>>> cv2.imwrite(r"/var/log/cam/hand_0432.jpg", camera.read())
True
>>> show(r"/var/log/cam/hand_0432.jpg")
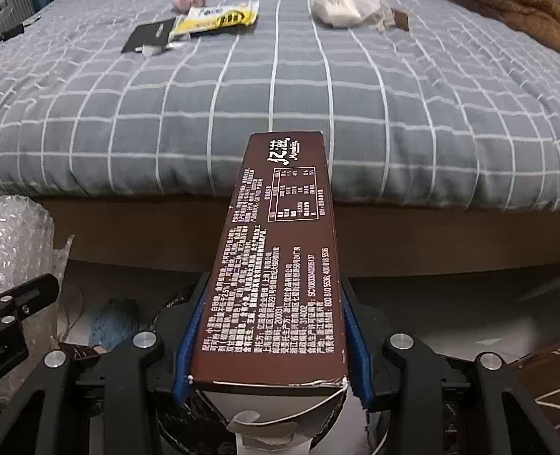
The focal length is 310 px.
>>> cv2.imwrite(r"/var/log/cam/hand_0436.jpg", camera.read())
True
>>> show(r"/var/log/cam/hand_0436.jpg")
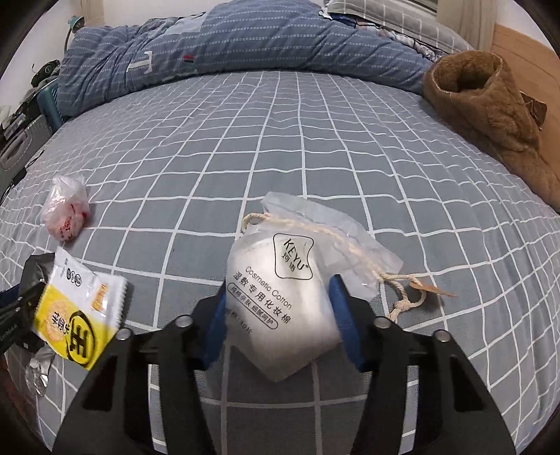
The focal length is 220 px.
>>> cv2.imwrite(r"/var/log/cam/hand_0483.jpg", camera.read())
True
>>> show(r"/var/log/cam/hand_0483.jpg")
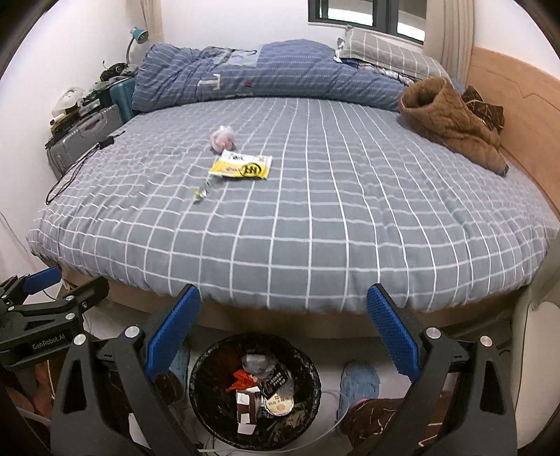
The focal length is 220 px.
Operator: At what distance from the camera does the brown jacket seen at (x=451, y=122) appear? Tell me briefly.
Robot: Around 50.3 cm.
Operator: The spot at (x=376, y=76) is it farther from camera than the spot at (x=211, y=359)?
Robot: yes
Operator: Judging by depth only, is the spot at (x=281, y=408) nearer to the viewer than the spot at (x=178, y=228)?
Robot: no
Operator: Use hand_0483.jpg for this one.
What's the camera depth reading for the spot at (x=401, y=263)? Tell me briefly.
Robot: Roughly 26.8 cm from the viewpoint.
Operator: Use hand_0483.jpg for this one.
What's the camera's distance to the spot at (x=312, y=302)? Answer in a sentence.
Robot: The depth is 26.4 cm.
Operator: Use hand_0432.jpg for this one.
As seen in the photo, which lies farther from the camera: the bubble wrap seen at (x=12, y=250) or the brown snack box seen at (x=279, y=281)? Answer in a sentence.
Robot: The bubble wrap is deeper.
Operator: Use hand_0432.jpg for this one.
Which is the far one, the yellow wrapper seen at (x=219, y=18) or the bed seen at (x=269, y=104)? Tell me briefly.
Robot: Farther: the yellow wrapper
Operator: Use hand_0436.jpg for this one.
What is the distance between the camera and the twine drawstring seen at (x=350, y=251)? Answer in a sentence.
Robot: That's 12.5 cm.
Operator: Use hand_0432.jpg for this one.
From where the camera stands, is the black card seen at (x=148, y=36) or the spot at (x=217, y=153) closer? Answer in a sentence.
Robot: The spot at (x=217, y=153) is in front.
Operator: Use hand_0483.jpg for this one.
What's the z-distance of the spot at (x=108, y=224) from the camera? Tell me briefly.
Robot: Looks like 30.4 cm.
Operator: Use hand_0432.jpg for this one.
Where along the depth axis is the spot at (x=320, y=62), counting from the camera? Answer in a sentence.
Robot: It's roughly 26.6 cm from the lens.
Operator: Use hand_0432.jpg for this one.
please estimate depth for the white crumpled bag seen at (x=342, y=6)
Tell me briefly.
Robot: 33.3 cm, roughly.
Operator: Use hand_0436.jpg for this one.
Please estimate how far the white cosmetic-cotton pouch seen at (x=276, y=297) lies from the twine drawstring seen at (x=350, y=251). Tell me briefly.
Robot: About 5.5 cm apart.
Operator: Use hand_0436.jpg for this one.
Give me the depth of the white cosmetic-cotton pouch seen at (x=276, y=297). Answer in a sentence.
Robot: That's 9.4 cm.
